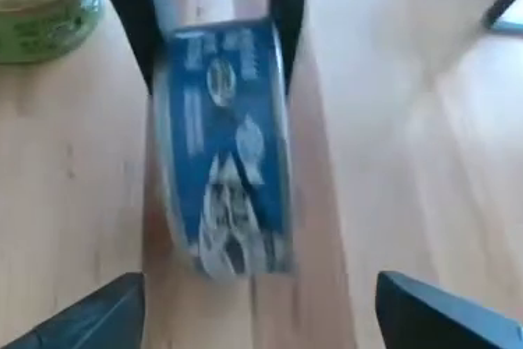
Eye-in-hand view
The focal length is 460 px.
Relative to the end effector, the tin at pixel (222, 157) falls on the left.
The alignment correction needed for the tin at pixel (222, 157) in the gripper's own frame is 1.1 cm to the left and 2.7 cm up.
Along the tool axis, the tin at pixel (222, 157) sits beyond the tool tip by 2.2 cm.
